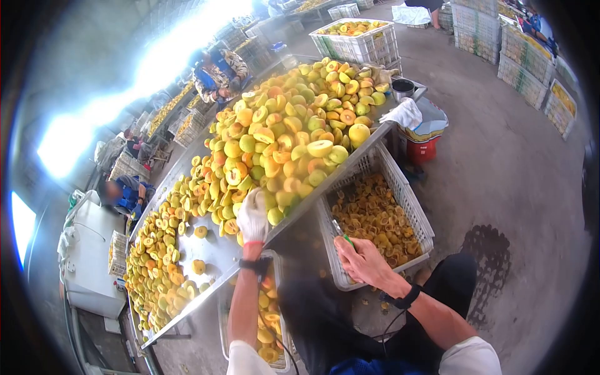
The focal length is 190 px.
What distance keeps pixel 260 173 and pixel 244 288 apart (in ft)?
1.392

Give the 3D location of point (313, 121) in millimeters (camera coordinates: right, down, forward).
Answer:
(28, -234, 645)

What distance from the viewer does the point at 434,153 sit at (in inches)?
33.73

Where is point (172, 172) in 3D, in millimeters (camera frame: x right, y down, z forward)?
(-1057, -129, 1257)

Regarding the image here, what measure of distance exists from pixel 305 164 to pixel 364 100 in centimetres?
35.8

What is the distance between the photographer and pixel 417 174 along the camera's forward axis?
907 millimetres

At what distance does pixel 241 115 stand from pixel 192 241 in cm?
64.7

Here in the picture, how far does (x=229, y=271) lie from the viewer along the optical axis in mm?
570

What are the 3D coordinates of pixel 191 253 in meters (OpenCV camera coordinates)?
(-0.551, 0.316, 0.773)

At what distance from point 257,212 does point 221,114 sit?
39.98 inches

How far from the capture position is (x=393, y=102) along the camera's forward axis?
2.175ft

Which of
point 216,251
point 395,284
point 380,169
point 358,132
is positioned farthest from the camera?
point 380,169

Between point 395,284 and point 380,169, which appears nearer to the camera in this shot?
point 395,284

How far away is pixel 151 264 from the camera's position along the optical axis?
0.808 metres

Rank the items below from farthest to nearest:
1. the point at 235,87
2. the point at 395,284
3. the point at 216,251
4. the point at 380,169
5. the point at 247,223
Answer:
1. the point at 235,87
2. the point at 380,169
3. the point at 216,251
4. the point at 247,223
5. the point at 395,284

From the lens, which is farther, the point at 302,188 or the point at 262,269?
the point at 262,269

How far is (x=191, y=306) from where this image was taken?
1.871ft

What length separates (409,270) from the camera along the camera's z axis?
702 mm

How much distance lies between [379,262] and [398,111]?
19.57 inches

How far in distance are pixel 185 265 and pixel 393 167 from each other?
3.439 ft

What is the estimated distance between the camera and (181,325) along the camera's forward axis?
1.080m

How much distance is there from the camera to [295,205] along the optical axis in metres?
0.573
